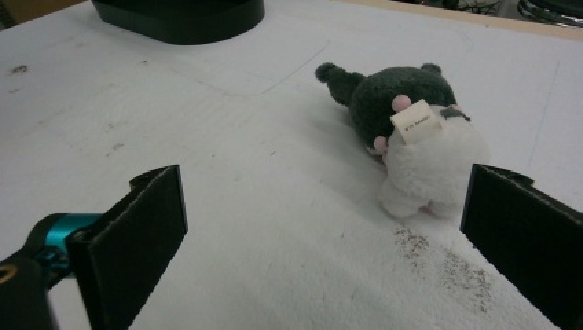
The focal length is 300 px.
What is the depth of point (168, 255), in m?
0.082
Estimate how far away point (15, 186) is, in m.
0.218
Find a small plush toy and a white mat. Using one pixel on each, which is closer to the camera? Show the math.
Small plush toy: pixel (413, 138), depth ≈ 14.1 cm
White mat: pixel (227, 171), depth ≈ 20.6 cm
Depths: 14.1 < 20.6
Answer: small plush toy
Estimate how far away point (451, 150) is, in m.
0.136
